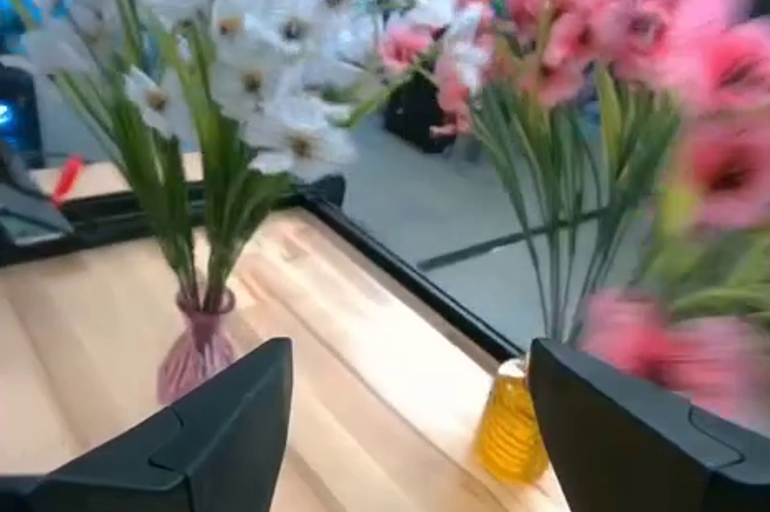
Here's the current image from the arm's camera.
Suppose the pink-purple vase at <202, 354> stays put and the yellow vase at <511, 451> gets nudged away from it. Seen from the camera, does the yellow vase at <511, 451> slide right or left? right
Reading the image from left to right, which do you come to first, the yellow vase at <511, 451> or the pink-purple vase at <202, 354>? the pink-purple vase
